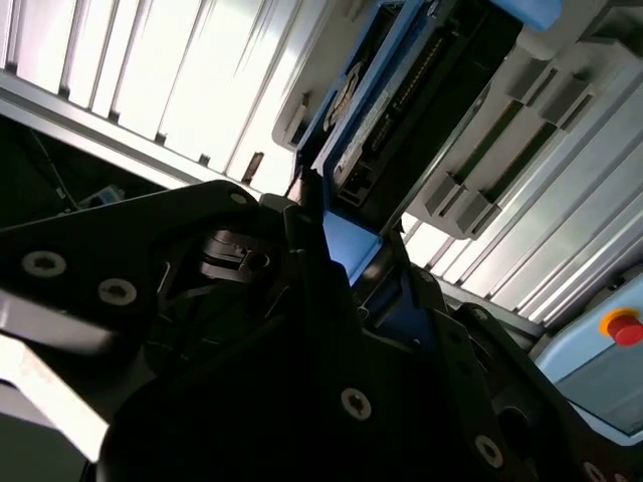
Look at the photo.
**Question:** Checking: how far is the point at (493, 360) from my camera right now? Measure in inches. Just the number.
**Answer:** 4.2

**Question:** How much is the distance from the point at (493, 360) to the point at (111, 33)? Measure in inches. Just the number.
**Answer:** 13.1

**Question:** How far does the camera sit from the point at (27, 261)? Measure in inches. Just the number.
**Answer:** 2.5

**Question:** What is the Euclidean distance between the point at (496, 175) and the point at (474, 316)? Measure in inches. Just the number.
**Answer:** 10.4

